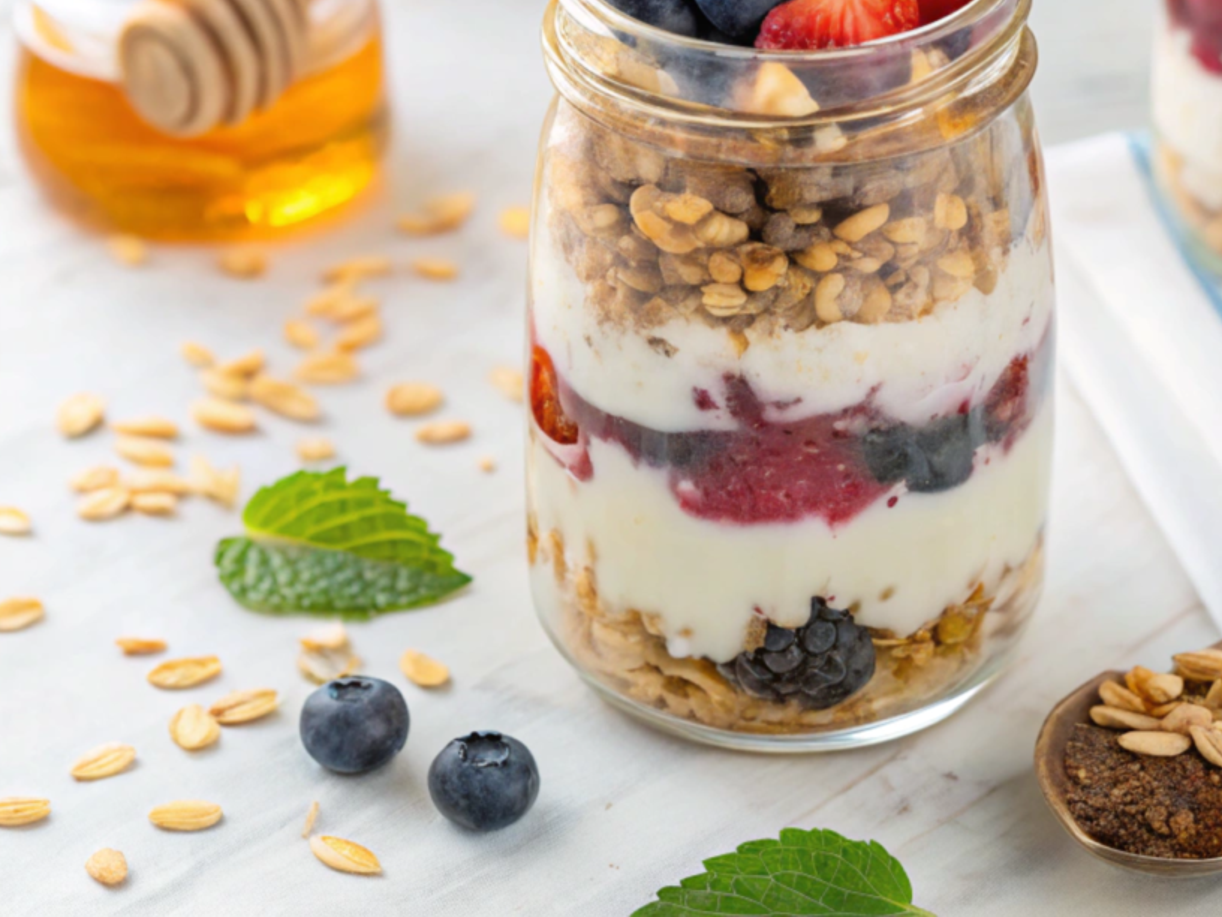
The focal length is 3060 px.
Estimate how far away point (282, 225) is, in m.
0.568
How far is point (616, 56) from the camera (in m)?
0.415
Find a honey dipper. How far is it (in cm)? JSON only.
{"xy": [235, 24], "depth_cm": 54.0}
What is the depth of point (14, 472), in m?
0.508
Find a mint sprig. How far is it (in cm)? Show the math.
Position in the image: (334, 550)
Opposite edges: (220, 541), (469, 579)
Span in pixels = √((469 - 220)² + (579 - 541)²) = 252 px
Actual span ≈ 4.0 cm
Depth = focal length × actual span / span in pixels = 3060 × 4.0 / 252 = 48.6 cm
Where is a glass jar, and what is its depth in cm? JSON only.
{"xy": [791, 361], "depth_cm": 41.6}
